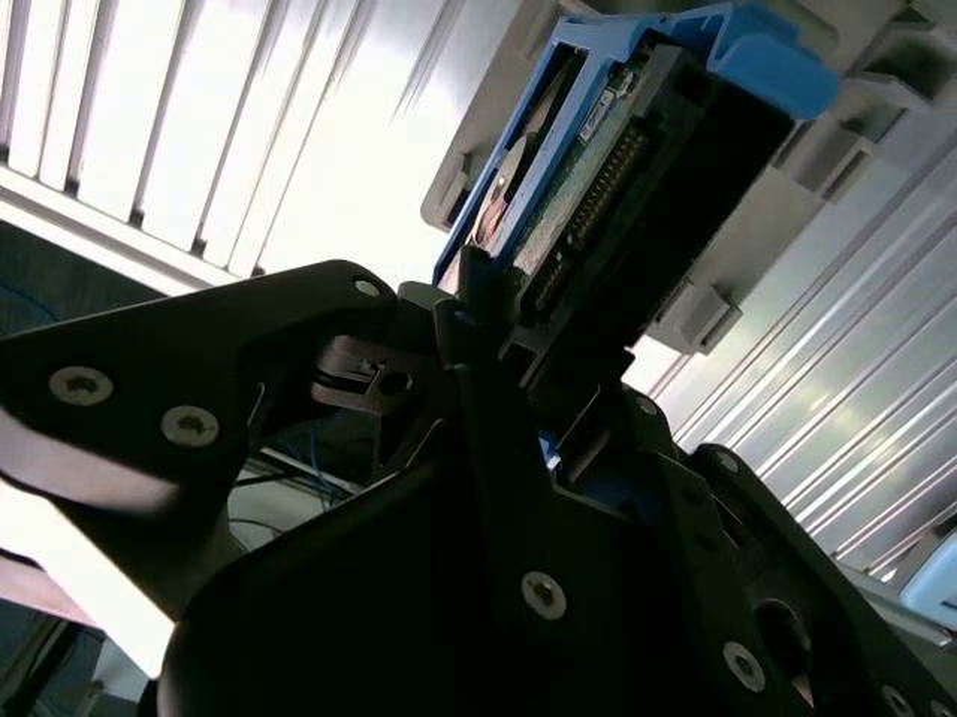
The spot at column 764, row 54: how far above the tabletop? 0.248 metres
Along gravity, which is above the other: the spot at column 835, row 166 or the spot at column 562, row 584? the spot at column 562, row 584
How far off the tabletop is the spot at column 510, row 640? 0.314 metres
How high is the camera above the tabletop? 0.352 metres
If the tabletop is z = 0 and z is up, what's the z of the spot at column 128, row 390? 0.294 metres
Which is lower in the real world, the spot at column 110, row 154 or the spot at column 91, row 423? the spot at column 110, row 154
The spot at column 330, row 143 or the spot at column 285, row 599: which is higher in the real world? the spot at column 285, row 599
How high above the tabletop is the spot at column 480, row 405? 0.277 metres
